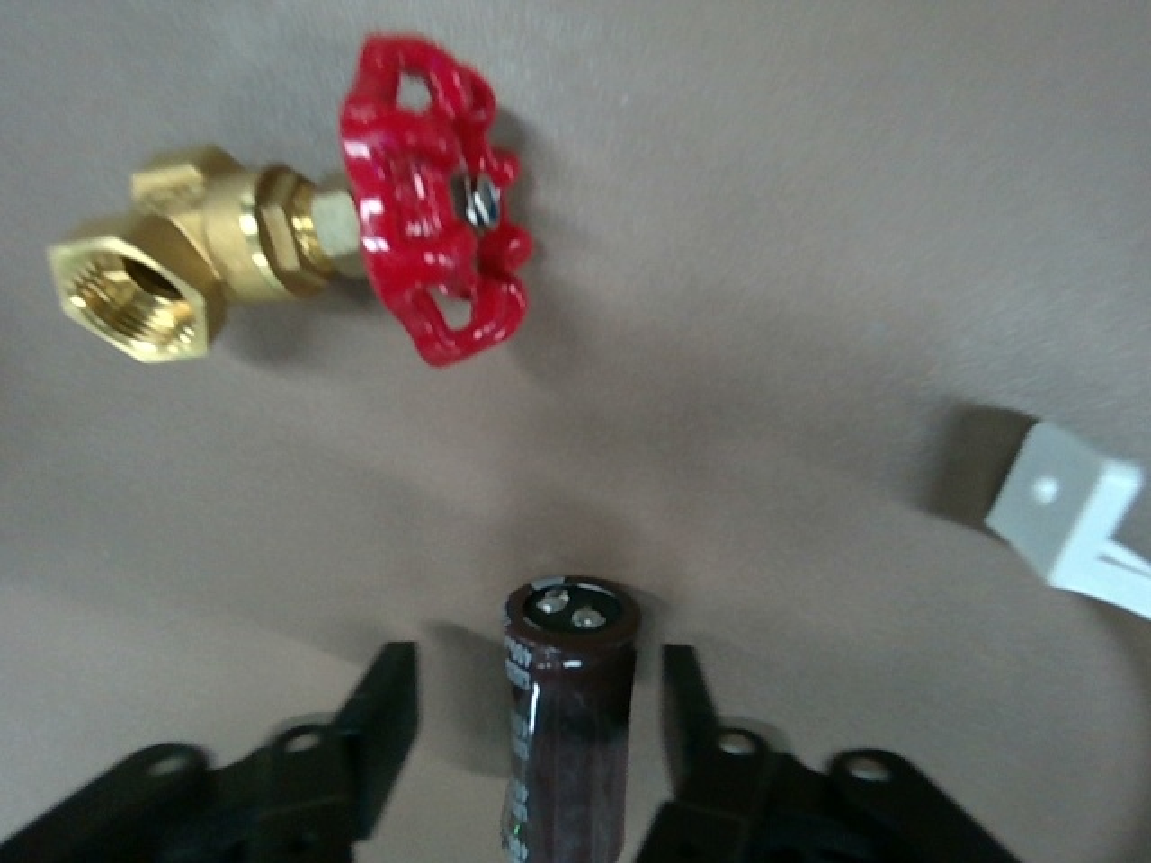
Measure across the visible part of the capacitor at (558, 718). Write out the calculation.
Physical size ≈ 2.4 cm
Endpoints: (512, 718), (629, 719)
Size in pixels = √((629 - 512)² + (719 - 718)²) = 117 px
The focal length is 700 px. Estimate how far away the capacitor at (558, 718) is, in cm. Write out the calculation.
Depth = focal length × physical size / size in pixels = 700 × 2.4 / 117 = 14.4 cm
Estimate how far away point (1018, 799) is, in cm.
17.2
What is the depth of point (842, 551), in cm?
15.5
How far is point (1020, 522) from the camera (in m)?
0.140
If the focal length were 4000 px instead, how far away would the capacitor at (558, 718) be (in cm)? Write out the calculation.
Depth = focal length × physical size / size in pixels = 4000 × 2.4 / 117 = 82.1 cm
